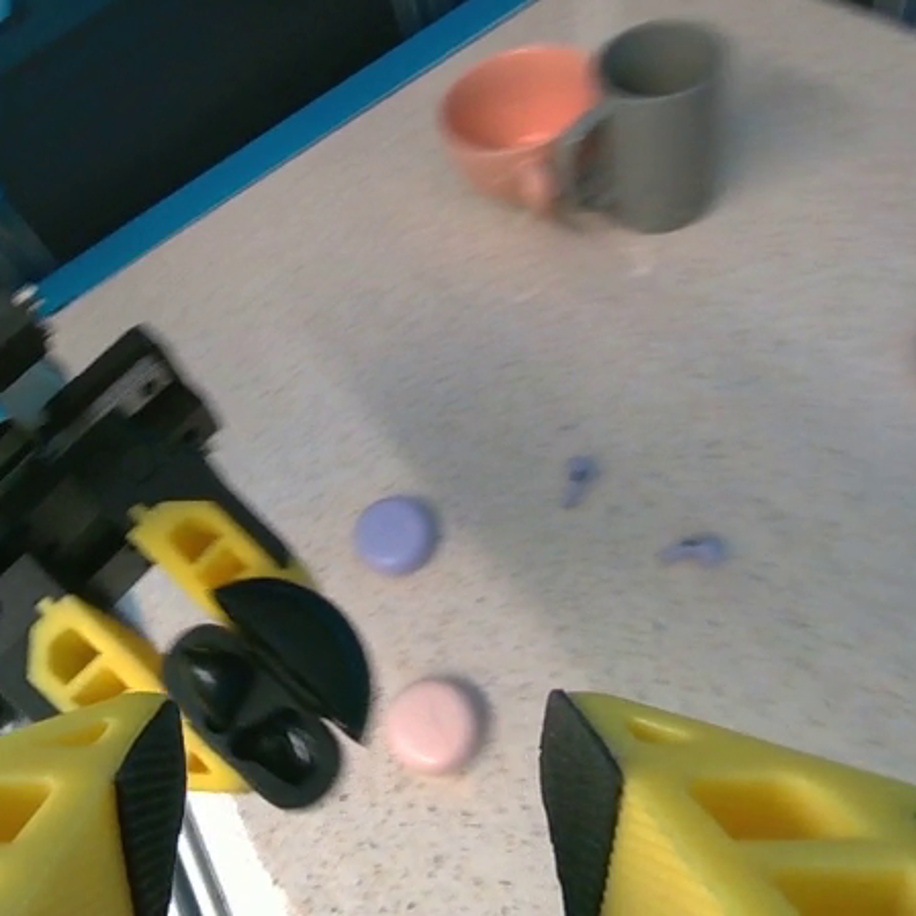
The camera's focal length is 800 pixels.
Q1. Considering the gripper fingers open to 3 cm, is the lilac case at (395, 532) narrow enough to fit between them?
[A] Yes
[B] No
A1. B

Q2. is the lilac case at (395, 532) down or up from the pink case at (430, 722) in the photo? pick one
[A] up
[B] down
A2. A

